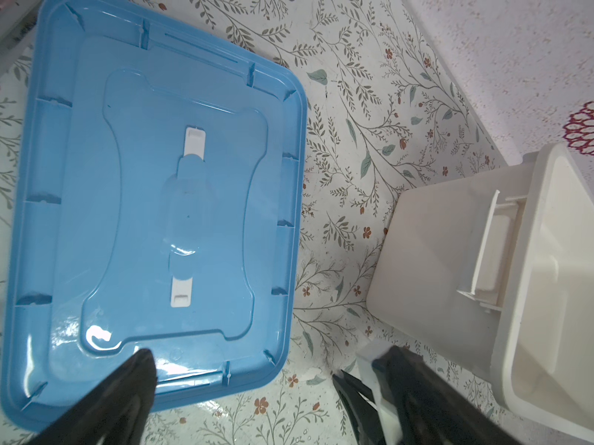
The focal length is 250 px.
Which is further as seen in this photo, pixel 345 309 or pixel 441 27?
pixel 441 27

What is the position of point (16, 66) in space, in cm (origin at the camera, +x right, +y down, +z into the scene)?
(-22.0, -11.6, 17.5)

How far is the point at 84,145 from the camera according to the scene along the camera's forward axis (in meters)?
0.194

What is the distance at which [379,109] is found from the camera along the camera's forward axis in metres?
0.382

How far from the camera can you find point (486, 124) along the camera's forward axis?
54.3 cm

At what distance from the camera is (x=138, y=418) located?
0.258ft

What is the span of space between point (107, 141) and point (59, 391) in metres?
0.200

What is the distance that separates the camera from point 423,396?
7.8 centimetres

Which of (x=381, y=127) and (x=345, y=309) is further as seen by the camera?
(x=381, y=127)

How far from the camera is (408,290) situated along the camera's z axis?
0.311 m

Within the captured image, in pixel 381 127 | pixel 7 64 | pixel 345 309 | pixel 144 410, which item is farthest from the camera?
pixel 381 127

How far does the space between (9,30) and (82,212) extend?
0.155m

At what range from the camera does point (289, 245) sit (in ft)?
0.975

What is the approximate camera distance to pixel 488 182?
286mm

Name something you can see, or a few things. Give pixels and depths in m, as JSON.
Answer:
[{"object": "blue lid", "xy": [156, 215], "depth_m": 0.223}]

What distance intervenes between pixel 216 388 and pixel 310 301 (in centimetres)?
13.8

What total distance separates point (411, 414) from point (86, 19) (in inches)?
12.85

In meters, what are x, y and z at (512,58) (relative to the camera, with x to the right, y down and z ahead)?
(0.363, -0.260, 0.458)
